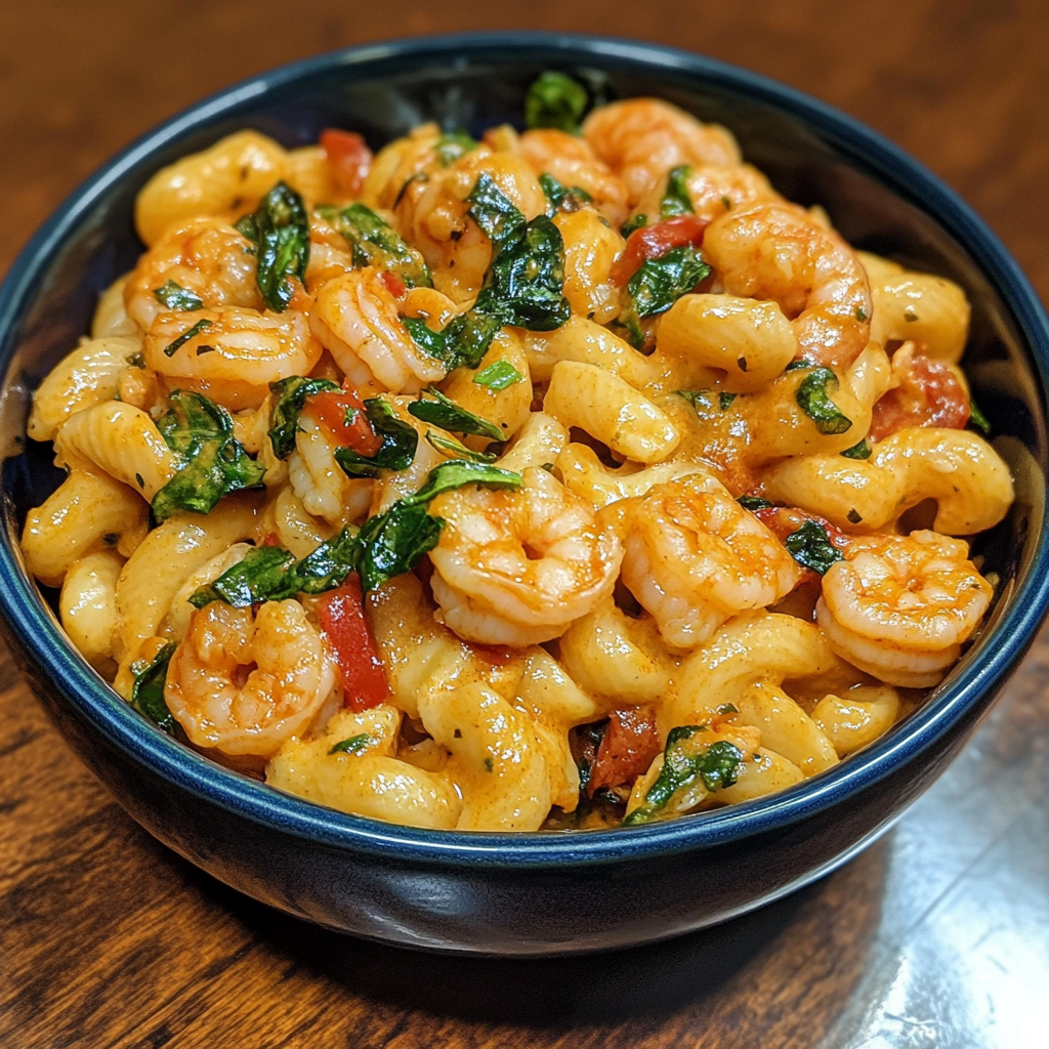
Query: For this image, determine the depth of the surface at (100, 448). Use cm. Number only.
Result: 31.6
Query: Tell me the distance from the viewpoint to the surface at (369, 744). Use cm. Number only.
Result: 29.2
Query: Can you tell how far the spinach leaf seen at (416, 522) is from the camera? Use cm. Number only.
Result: 29.1
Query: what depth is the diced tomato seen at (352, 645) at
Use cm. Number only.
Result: 29.7
